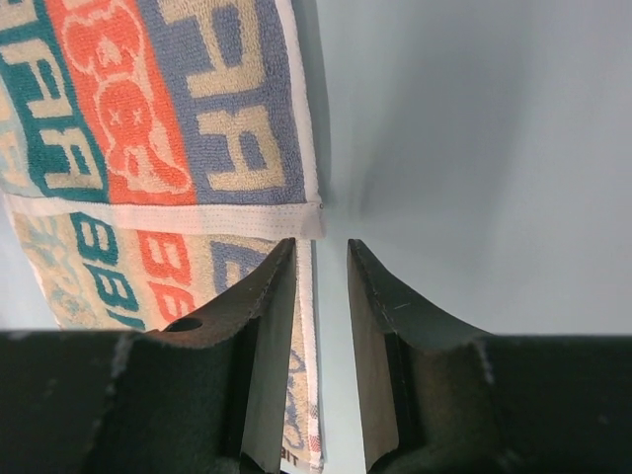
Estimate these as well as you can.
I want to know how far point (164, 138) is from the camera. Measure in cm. 17.5 centimeters
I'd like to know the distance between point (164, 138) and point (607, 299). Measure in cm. 19.3 centimeters
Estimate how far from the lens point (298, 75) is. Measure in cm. 13.7 centimeters
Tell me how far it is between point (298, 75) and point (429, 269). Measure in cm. 9.2 centimeters
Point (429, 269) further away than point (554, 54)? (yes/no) yes
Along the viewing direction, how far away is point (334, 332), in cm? 19.6 centimeters
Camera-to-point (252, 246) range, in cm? 18.1 centimeters
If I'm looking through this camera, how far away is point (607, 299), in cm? 13.3 centimeters
